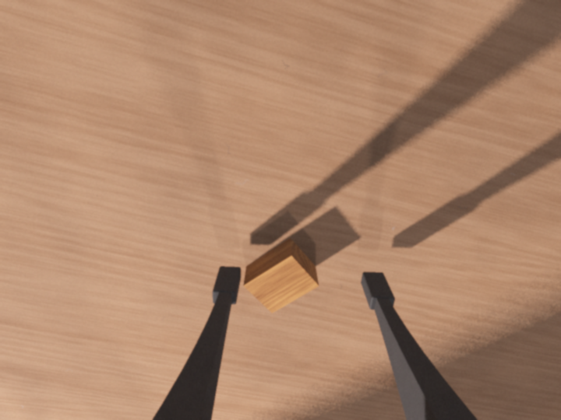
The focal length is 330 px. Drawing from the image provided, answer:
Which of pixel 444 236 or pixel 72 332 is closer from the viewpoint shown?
pixel 444 236

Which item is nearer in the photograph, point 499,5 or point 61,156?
point 499,5

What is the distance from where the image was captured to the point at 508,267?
0.587ft

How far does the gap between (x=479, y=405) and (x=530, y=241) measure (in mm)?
138

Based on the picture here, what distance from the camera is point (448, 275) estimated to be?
181 millimetres

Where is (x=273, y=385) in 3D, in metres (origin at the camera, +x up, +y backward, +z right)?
(-0.118, -0.223, -0.005)

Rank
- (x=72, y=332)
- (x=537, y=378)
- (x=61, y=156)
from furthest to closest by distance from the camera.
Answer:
(x=537, y=378)
(x=72, y=332)
(x=61, y=156)

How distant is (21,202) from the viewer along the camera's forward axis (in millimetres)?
159

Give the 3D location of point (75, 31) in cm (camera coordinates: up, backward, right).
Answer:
(6.8, -12.6, -7.8)

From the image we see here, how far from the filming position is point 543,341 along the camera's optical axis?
205 millimetres

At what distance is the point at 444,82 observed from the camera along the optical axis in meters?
0.135

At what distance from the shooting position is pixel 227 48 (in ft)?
0.424

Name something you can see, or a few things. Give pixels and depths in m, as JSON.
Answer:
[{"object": "block", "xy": [280, 276], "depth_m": 0.161}]

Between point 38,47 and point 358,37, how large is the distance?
124mm

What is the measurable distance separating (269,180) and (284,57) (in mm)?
53

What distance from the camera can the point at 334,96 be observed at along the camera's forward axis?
0.451 ft

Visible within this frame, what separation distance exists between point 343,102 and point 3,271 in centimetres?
19.5

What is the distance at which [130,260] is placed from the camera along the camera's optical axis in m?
0.175
